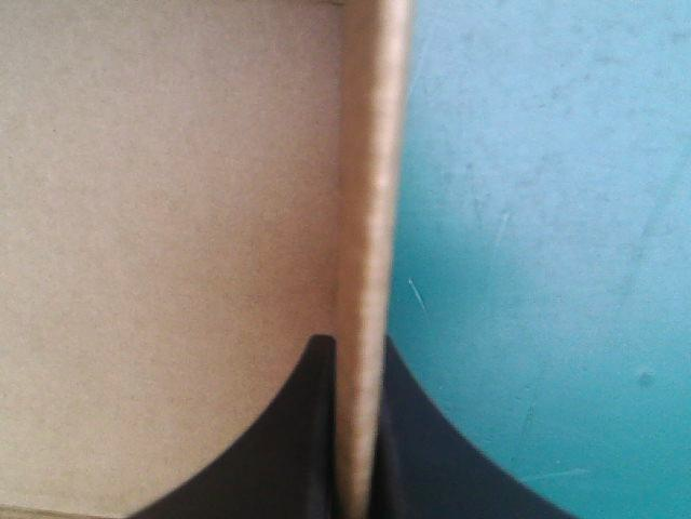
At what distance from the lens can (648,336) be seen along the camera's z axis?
169 mm

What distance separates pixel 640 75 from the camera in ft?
0.512

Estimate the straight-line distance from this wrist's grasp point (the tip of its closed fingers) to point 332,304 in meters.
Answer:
0.046

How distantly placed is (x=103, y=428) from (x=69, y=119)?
9.9 cm

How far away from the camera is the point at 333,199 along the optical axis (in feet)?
0.527

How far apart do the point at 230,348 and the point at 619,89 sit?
0.141m

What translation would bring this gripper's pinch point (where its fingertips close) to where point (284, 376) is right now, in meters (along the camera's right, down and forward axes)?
(-0.020, 0.014, 0.049)

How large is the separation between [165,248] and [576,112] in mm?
130

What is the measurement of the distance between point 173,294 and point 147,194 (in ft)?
0.105

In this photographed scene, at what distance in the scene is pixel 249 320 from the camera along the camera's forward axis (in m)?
0.168

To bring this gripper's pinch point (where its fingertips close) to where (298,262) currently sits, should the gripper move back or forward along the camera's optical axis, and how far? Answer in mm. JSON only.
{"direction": "forward", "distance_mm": 42}

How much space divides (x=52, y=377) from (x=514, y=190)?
15.9 cm

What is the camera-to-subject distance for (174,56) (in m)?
0.153

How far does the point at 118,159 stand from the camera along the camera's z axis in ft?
0.522

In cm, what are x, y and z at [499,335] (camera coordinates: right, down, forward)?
(5.0, 3.3, 17.2)

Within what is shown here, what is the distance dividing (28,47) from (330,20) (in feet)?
0.285

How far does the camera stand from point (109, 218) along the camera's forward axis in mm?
163

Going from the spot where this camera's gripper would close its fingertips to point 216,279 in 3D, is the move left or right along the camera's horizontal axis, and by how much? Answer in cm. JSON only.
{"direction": "left", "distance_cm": 4.1}

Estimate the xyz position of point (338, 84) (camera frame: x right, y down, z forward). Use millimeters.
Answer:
(-2, -43, 155)

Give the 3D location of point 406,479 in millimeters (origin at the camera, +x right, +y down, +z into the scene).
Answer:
(8, 31, 68)

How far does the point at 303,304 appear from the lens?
167 millimetres

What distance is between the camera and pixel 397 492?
65 mm
